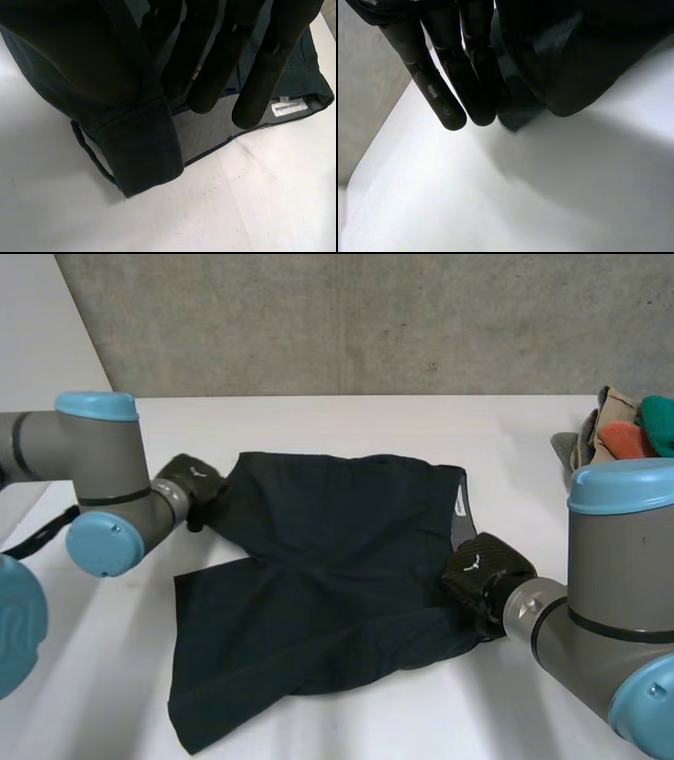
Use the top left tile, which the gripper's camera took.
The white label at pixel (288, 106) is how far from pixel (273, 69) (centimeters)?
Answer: 22.9
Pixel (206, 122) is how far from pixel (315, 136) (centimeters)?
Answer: 21.1
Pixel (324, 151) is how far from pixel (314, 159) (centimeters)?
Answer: 3.7
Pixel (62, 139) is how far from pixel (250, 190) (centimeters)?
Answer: 17.6
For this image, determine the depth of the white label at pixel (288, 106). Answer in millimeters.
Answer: 319
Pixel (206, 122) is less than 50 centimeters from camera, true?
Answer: yep
